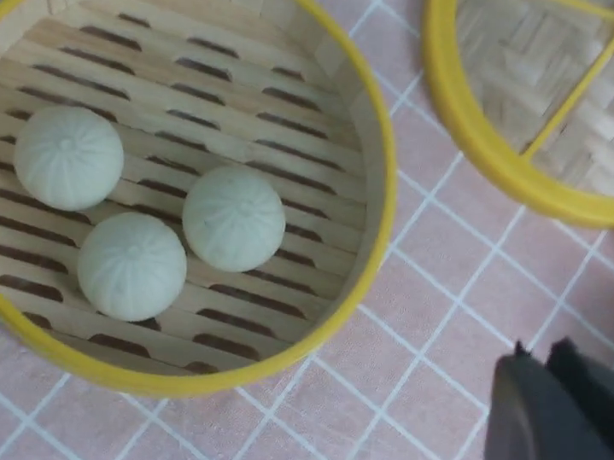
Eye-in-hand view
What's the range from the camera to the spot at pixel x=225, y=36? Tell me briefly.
Roughly 41.6 centimeters from the viewpoint.
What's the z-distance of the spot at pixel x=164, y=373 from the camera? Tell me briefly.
Maybe 35.9 centimeters.
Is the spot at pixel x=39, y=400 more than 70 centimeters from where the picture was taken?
no
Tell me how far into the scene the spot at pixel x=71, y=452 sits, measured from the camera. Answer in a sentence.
I'd say 39.1 centimeters.
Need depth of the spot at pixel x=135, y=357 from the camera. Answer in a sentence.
Its depth is about 35.9 centimeters.
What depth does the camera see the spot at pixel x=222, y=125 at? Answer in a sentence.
I'd say 40.8 centimeters.
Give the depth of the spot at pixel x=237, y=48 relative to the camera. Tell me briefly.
Depth: 41.8 centimeters.
